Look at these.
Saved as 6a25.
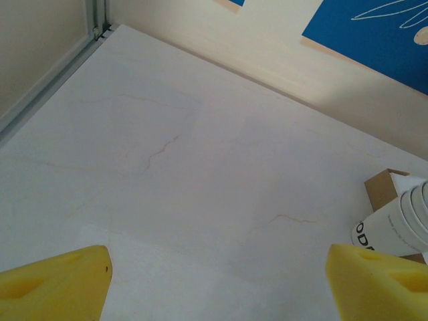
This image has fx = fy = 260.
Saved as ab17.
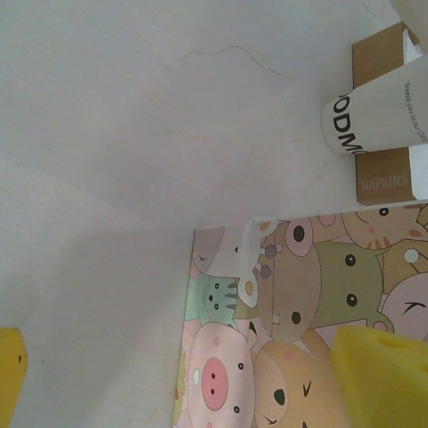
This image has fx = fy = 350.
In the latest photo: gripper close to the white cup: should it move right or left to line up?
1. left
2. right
2
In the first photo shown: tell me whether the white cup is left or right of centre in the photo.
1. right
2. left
1
